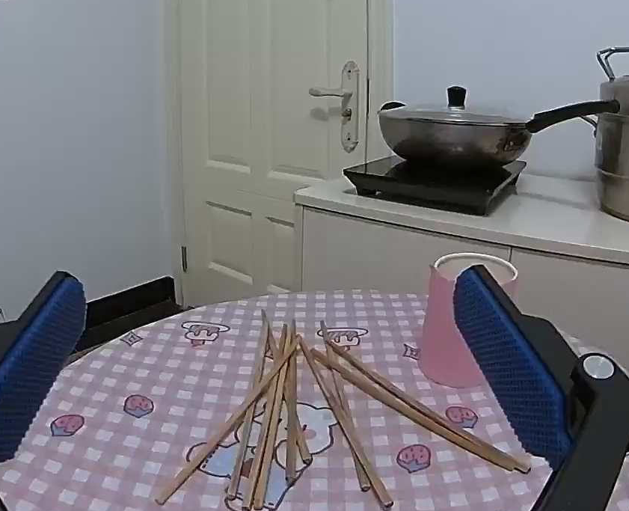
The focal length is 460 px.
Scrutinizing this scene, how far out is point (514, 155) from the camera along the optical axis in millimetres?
782

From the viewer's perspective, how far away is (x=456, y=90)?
2.770 ft

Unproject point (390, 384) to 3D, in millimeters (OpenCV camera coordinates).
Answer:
(71, 123, 422)

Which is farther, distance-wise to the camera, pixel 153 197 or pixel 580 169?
pixel 153 197

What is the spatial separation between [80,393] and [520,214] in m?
0.677

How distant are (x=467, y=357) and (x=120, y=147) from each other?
5.176 feet

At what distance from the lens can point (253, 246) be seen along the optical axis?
165.6cm

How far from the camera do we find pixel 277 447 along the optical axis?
34.4cm

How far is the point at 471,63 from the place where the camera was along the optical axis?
1.033m

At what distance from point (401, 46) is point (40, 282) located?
1.463 metres

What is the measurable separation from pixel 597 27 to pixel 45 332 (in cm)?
114.7

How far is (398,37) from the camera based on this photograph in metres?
1.120

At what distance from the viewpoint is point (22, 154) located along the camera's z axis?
51.79 inches

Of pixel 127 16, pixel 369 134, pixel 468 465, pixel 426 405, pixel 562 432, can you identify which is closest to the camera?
pixel 562 432

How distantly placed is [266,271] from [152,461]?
52.93 inches

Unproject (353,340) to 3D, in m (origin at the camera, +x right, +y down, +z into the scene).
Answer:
(0.043, 0.094, 0.500)

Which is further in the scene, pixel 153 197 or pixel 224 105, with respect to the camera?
pixel 153 197

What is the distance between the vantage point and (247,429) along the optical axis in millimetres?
356

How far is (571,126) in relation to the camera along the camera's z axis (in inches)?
37.16

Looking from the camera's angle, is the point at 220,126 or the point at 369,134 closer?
the point at 369,134

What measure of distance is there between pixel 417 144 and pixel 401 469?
0.608m

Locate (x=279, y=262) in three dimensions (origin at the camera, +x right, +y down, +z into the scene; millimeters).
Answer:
(-120, 24, 1607)

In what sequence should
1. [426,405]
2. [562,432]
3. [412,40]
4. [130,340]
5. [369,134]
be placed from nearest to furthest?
[562,432] → [426,405] → [130,340] → [412,40] → [369,134]
